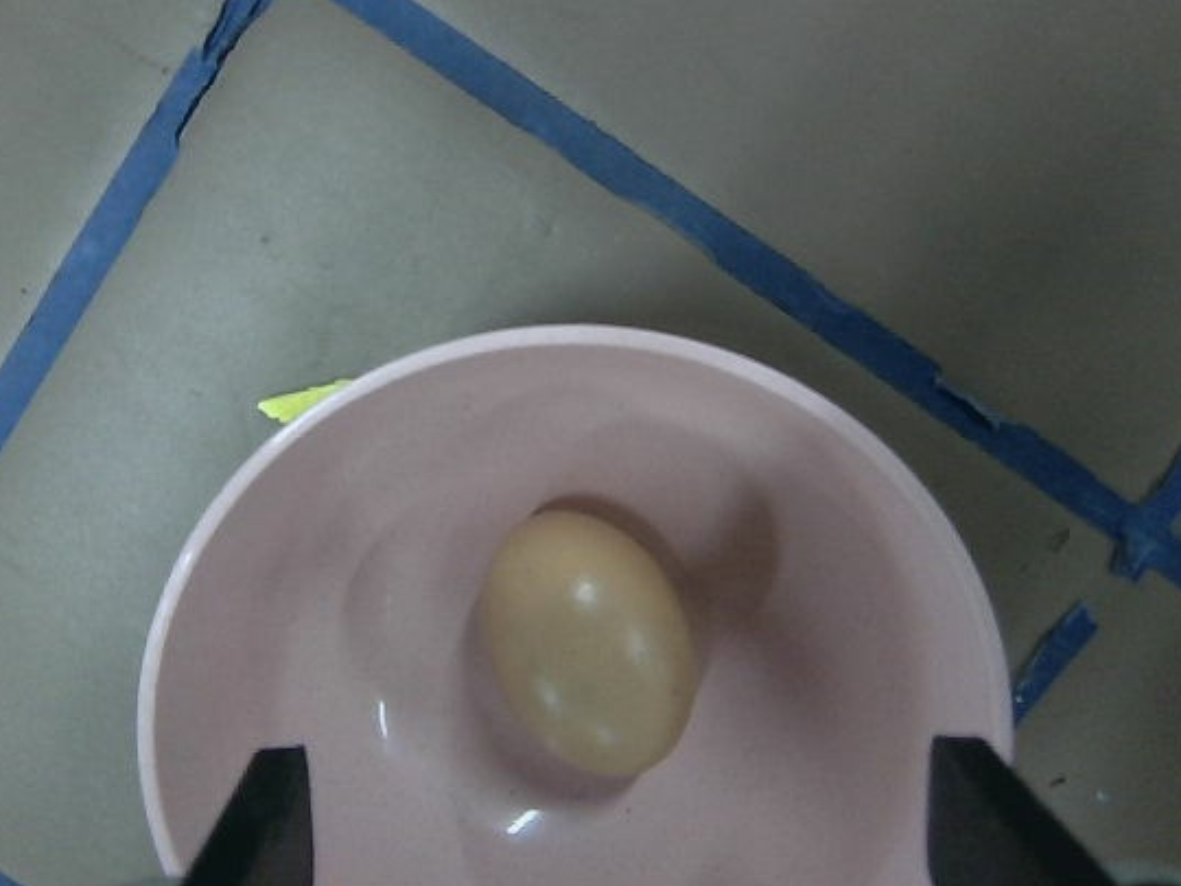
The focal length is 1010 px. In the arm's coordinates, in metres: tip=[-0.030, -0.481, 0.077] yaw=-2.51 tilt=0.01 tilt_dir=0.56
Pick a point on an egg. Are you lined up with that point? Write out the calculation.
Egg: pixel (582, 622)
Where the gripper would land: (599, 664)
Offset right in the picture ≈ -0.003 m
Offset up in the picture ≈ 0.008 m
Picture right, in the arm's axes = (cos(yaw), sin(yaw)) = (cos(-2.51), sin(-2.51)) = (-0.807, -0.590)
Picture up, in the arm's axes = (-sin(yaw), cos(yaw)) = (0.590, -0.807)
Move = offset right * picture right + offset up * picture up = -0.003 * (-0.807, -0.590) + 0.008 * (0.590, -0.807) = (0.007, -0.005) m
Goal = tip + move = (-0.030, -0.481) + (0.007, -0.005) = (-0.023, -0.486) m
Length of the move = sqrt(0.007^2 + (-0.005)^2) = 0.009 m
Lined up (within 0.02 m)? 0.009 < 0.02, so yes
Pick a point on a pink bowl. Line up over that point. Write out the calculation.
Pink bowl: pixel (316, 611)
Where the gripper would land: (599, 664)
Offset right in the picture ≈ -0.060 m
Offset up in the picture ≈ 0.008 m
Picture right, in the arm's axes = (cos(yaw), sin(yaw)) = (cos(-2.51), sin(-2.51)) = (-0.807, -0.590)
Picture up, in the arm's axes = (-sin(yaw), cos(yaw)) = (0.590, -0.807)
Move = offset right * picture right + offset up * picture up = -0.060 * (-0.807, -0.590) + 0.008 * (0.590, -0.807) = (0.053, 0.029) m
Goal = tip + move = (-0.030, -0.481) + (0.053, 0.029) = (0.023, -0.452) m
Length of the move = sqrt(0.053^2 + 0.029^2) = 0.060 m
Lined up already (within 0.02 m)? 0.060 >= 0.02, so no
